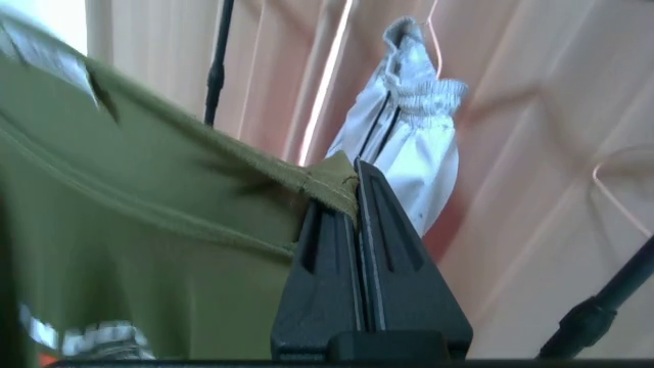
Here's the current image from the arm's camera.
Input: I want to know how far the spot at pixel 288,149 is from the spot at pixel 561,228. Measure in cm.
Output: around 53.4 centimeters
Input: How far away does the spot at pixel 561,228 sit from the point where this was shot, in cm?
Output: around 47.4 centimeters
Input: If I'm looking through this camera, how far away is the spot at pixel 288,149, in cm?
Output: around 76.8 centimeters
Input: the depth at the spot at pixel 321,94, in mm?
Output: around 684 millimeters
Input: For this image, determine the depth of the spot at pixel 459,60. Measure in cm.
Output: around 50.1 centimeters
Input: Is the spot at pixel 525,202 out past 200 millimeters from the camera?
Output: yes
